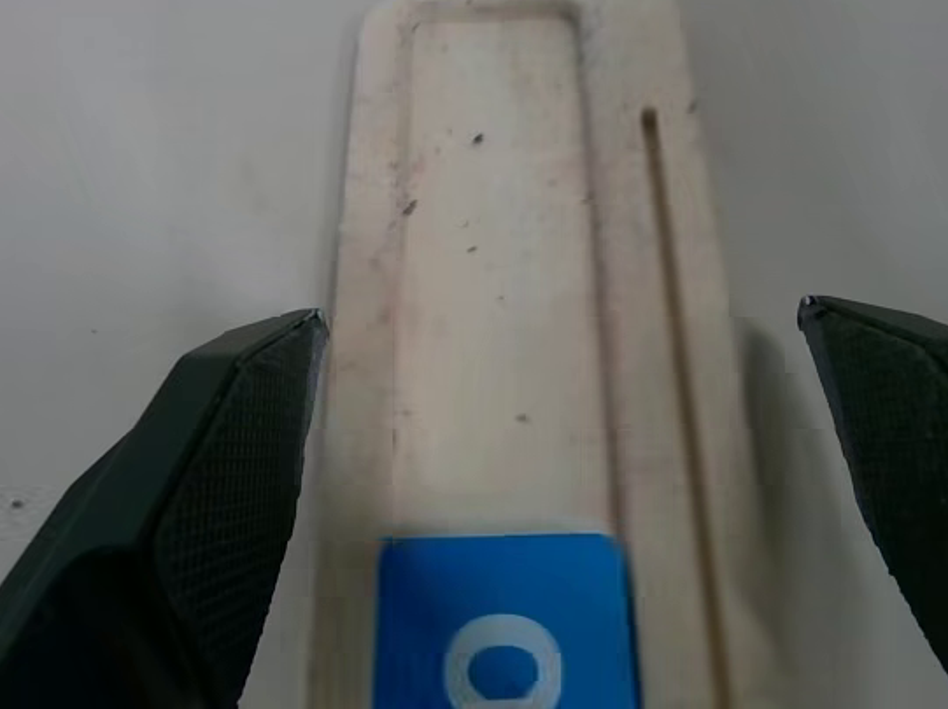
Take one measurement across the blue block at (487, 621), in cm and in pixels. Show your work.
Actual span ~ 3.2 cm
Edge pixels: (379, 621), (629, 621)
Span in pixels = 629 - 379 = 250 px
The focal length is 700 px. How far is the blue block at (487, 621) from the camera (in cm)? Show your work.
Depth = focal length * actual span / span in pixels = 700 * 3.2 / 250 = 9.0 cm
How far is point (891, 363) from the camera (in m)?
0.079
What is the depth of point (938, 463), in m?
0.071
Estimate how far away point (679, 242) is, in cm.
11.6
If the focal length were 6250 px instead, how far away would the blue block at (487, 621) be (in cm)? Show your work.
Depth = focal length * actual span / span in pixels = 6250 * 3.2 / 250 = 80.0 cm
